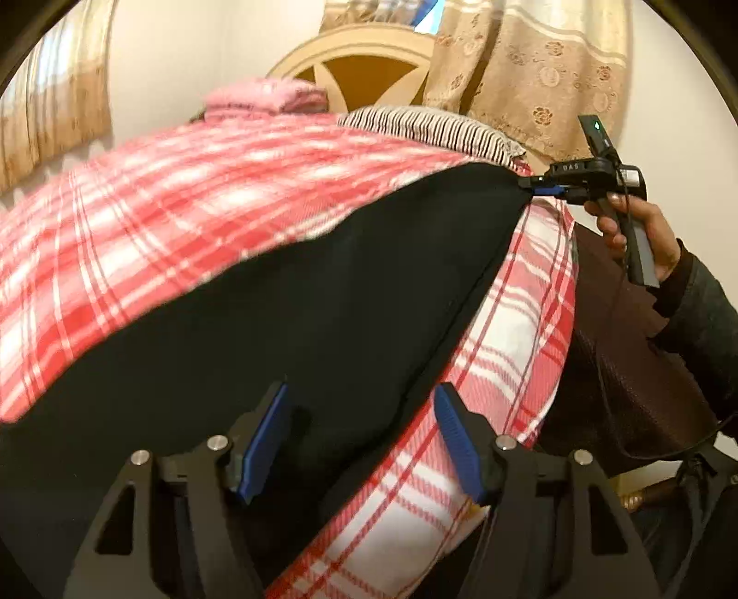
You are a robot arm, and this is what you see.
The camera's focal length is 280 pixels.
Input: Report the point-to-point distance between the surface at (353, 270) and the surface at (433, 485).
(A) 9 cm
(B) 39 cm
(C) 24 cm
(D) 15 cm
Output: D
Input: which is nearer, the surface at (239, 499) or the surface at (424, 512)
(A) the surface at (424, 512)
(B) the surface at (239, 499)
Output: B
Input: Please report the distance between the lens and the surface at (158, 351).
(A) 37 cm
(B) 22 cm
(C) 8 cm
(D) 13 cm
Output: D
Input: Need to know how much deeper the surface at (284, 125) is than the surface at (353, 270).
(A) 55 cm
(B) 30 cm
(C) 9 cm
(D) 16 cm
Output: A
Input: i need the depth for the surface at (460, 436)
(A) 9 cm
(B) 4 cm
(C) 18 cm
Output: A
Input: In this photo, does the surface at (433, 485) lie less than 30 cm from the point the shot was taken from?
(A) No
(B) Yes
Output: B
